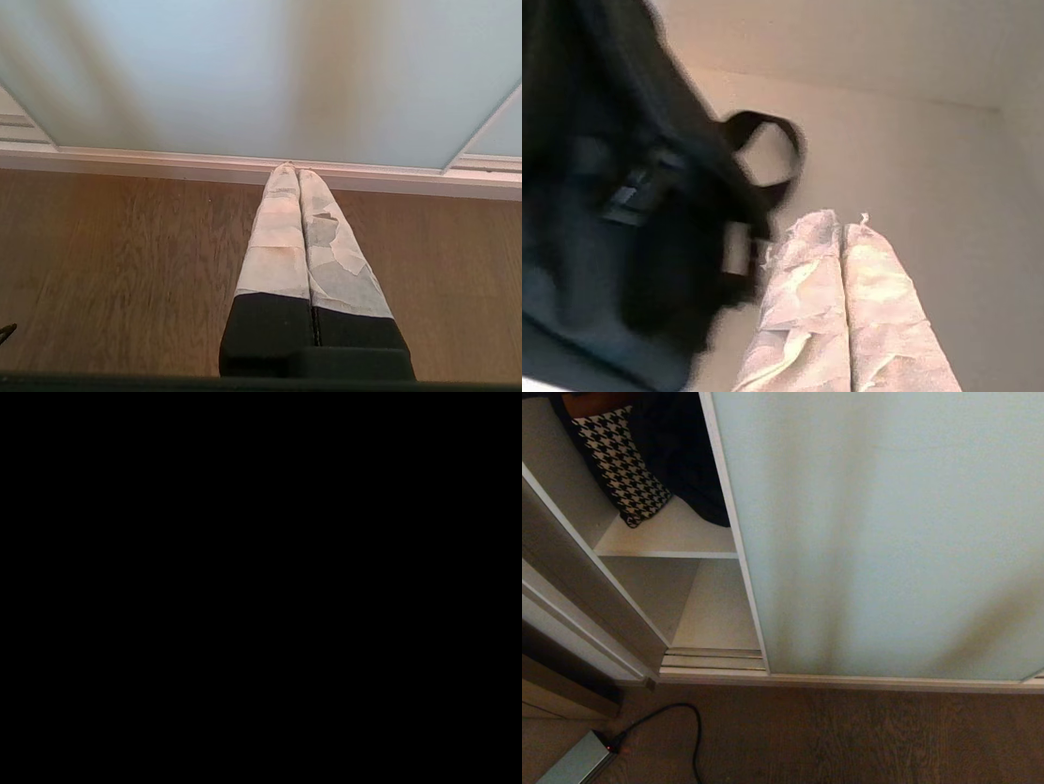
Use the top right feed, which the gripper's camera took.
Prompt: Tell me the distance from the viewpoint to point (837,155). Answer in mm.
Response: 704 mm

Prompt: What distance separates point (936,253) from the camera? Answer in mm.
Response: 636 mm

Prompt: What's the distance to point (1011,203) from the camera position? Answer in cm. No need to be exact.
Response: 73 cm

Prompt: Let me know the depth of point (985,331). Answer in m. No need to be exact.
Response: 0.58 m

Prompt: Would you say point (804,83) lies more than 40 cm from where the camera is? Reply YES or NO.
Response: YES

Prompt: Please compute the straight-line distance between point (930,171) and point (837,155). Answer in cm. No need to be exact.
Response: 12 cm

